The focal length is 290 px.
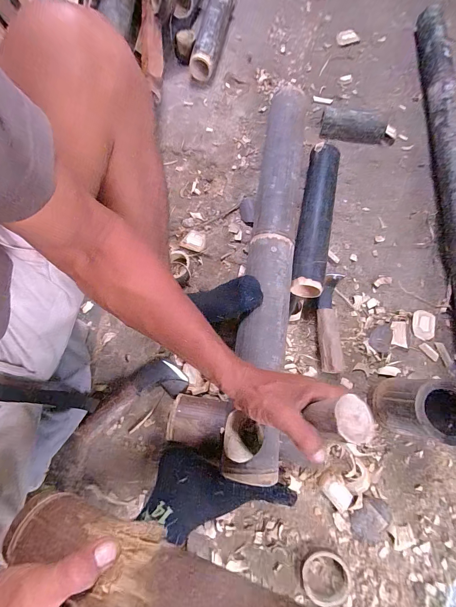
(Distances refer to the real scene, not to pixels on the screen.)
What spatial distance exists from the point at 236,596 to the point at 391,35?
1285mm

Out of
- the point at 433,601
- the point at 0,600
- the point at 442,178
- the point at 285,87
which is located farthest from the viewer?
the point at 285,87

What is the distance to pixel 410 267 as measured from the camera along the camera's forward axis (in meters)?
0.651

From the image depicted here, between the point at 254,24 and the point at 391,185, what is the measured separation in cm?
68.5

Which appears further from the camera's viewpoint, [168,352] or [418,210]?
[418,210]

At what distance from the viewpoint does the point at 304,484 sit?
20.85 inches

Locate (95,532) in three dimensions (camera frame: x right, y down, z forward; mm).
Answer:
(-117, 202, 258)

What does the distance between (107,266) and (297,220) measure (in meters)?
0.410

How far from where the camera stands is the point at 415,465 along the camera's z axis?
0.540m

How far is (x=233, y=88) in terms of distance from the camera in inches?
34.87

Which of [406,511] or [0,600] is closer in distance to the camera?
[0,600]

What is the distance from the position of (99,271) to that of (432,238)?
0.706m

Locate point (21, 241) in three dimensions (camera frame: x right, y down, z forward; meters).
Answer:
(-0.230, -0.070, 0.327)

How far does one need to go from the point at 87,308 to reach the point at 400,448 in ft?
2.215

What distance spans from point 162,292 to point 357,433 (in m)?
0.234

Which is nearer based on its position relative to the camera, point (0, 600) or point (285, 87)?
point (0, 600)

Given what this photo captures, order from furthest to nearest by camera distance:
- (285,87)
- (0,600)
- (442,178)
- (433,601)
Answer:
(285,87)
(442,178)
(433,601)
(0,600)

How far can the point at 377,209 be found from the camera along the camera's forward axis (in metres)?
0.699

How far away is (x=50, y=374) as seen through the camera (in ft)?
1.429

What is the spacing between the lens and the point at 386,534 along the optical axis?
509mm

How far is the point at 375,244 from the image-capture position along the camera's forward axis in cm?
67.2

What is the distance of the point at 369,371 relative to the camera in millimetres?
584

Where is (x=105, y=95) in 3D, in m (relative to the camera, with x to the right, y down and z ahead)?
(-0.125, -0.213, 0.299)
